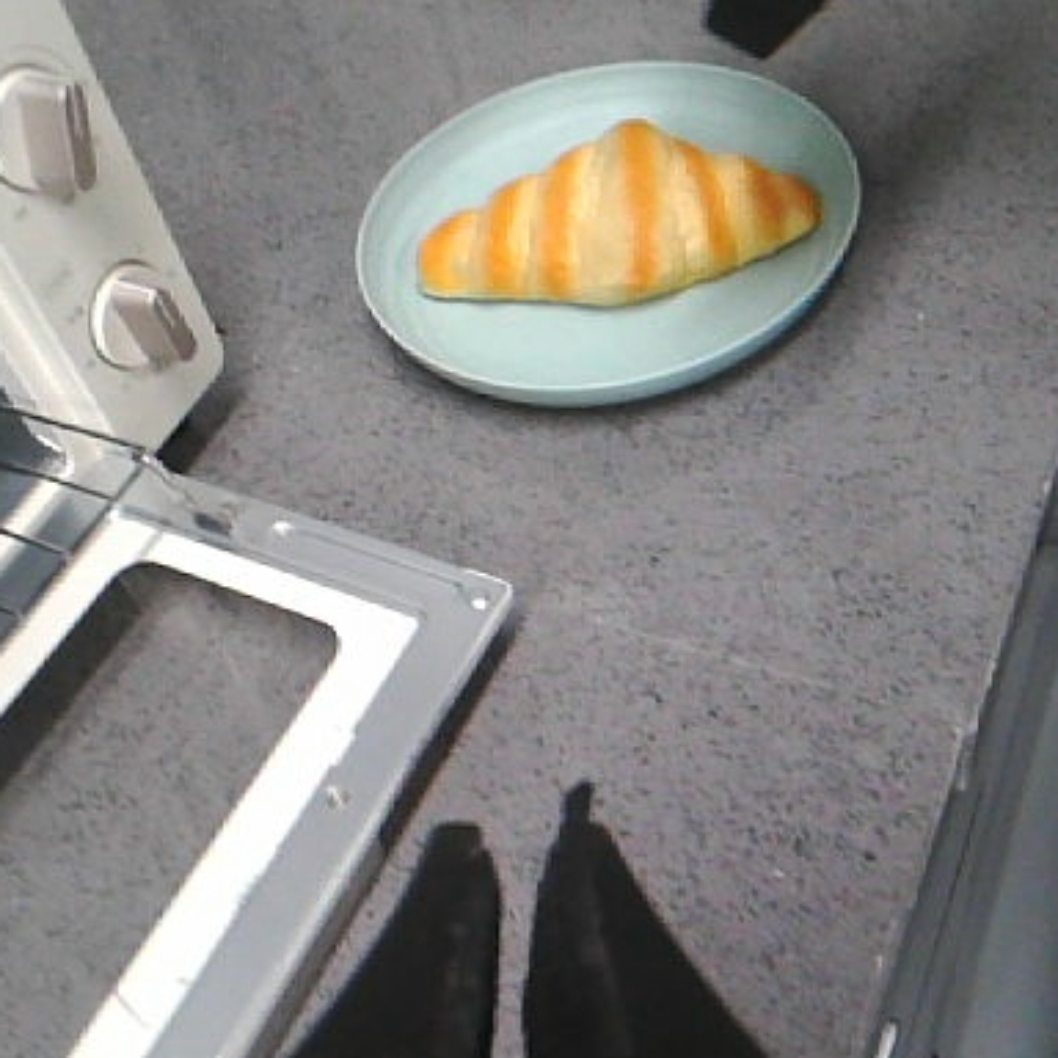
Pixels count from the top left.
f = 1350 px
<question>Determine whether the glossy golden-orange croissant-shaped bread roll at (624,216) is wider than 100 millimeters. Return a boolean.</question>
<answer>False</answer>
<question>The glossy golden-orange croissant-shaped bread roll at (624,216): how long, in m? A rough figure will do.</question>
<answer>0.14 meters</answer>
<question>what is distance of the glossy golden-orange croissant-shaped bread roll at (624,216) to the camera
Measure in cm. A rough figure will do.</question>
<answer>51 centimeters</answer>
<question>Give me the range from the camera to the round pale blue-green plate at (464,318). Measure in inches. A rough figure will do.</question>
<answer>21 inches</answer>
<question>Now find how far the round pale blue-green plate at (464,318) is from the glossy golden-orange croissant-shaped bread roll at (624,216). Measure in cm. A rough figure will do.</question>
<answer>8 centimeters</answer>
